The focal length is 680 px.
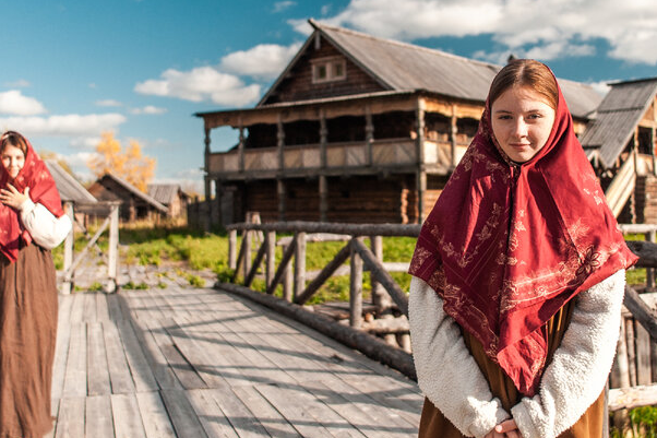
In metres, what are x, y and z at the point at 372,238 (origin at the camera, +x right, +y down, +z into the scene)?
(0.44, 0.18, 6.62)

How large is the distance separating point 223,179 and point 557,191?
80.7ft

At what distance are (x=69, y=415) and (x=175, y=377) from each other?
104cm

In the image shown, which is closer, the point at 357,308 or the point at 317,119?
the point at 357,308

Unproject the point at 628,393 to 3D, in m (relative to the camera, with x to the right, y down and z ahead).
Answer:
(1.73, 1.00, 3.88)

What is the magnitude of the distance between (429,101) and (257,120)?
6809 mm

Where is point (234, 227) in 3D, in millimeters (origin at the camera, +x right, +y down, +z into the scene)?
(-1519, 124, 11111)

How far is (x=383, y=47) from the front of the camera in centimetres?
2712

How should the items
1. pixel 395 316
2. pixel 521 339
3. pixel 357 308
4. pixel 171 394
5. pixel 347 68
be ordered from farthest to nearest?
pixel 347 68 → pixel 395 316 → pixel 357 308 → pixel 171 394 → pixel 521 339

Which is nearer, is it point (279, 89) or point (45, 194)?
point (45, 194)

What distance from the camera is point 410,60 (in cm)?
2687

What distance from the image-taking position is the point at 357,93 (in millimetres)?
24418

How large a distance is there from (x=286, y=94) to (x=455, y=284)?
84.6 ft

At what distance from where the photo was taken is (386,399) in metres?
4.49

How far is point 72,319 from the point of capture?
812 cm

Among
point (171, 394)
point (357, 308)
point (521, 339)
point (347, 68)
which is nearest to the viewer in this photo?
point (521, 339)

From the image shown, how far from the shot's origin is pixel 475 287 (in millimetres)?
1626

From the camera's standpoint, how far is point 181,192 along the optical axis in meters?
56.9

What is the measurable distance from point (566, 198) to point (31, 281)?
3115 millimetres

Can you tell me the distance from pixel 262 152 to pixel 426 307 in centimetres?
2336

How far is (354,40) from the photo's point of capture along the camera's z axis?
25.7 meters

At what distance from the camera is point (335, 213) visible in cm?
2521

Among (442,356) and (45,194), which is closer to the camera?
(442,356)
